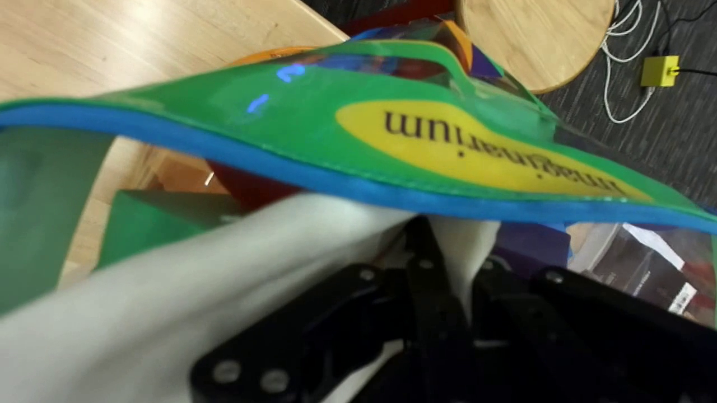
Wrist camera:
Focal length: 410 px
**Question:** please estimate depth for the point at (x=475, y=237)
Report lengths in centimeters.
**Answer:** The point at (x=475, y=237) sits about 13.2 cm away.

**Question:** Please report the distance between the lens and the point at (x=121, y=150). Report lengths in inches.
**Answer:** 12.0 in, roughly.

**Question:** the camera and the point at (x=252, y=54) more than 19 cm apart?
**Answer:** Yep.

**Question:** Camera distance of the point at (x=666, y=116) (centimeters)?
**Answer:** 182.4 cm, roughly.

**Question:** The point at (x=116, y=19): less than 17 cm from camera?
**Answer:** Nope.

